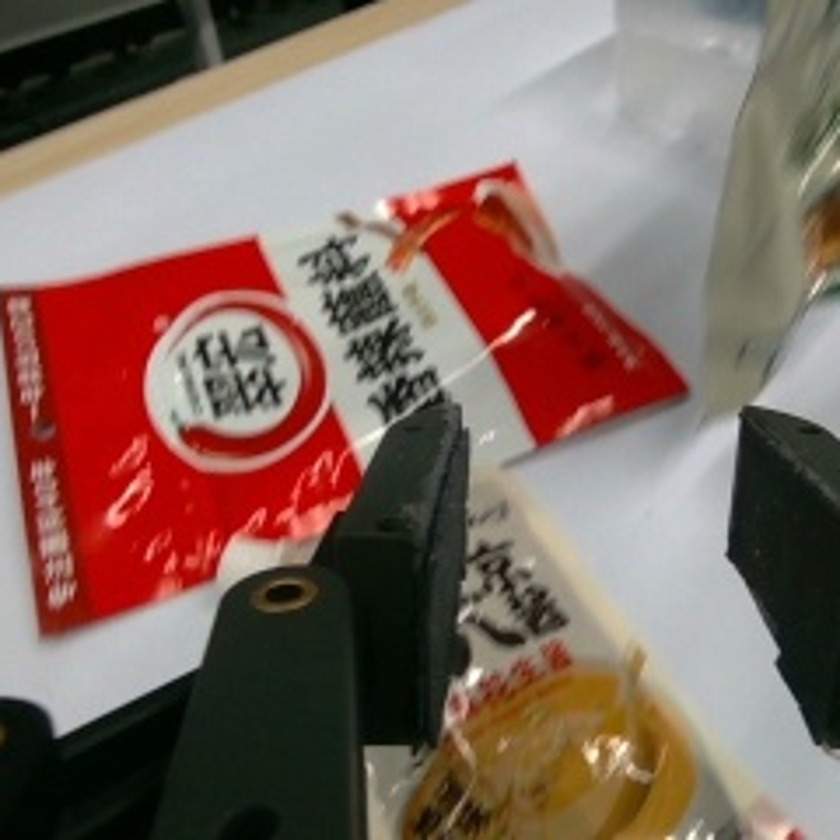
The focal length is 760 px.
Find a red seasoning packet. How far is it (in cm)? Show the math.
Position in the image: (218, 369)
Endpoints: (19, 463), (583, 287)
Apparent span = sqrt((583 - 19)**2 + (463 - 287)**2) = 591 px
Physical span ~ 21.4 cm
Distance from the camera = focal length * physical span / apparent span = 760 * 21.4 / 591 = 27.5 cm
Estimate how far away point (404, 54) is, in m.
0.49
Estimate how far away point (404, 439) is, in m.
0.10
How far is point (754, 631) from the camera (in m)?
0.23
